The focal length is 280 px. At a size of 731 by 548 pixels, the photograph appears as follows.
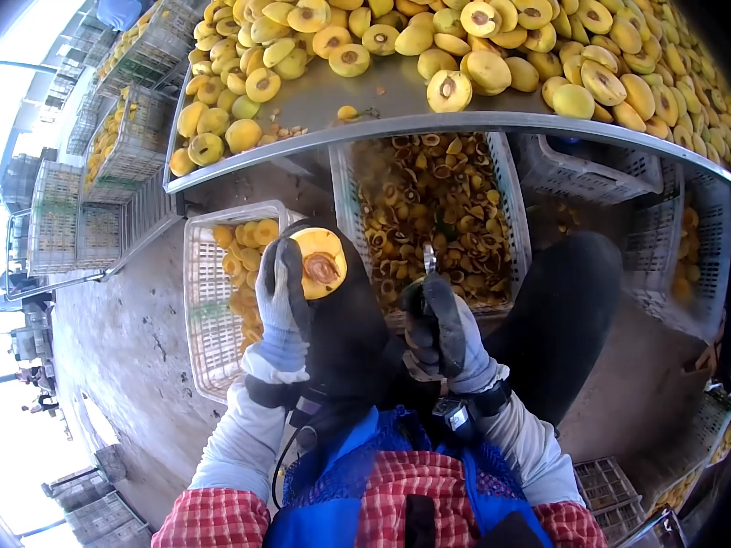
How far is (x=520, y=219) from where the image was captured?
43.9 centimetres

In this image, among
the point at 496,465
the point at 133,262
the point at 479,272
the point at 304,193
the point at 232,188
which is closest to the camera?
the point at 496,465

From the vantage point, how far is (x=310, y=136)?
0.353 m

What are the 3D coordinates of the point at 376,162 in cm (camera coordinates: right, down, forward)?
(2.7, -25.5, 60.6)

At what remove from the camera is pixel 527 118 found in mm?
273

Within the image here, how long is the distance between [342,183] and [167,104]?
3.286 feet

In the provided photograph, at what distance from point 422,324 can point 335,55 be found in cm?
44.2

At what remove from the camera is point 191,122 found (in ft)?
1.374

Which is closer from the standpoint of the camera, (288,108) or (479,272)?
(288,108)

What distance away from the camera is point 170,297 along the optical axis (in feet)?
3.608

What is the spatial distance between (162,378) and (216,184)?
3.608ft

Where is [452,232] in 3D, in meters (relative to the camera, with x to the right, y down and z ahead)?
(0.187, -0.089, 0.578)

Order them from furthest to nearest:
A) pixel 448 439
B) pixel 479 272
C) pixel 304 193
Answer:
pixel 304 193
pixel 479 272
pixel 448 439

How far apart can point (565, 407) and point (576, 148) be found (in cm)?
54.9

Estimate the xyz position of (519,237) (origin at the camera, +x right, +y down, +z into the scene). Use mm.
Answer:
(279, -66, 449)

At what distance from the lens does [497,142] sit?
0.460 metres

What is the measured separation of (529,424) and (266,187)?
3.198ft

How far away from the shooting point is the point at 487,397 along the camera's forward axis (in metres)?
0.264

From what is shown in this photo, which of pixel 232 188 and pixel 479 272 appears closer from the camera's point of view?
pixel 479 272

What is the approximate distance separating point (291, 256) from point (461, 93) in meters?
0.306

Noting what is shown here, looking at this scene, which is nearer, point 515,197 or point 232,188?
point 515,197

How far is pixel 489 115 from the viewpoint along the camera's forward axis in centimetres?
28.9

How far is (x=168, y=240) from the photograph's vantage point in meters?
1.122
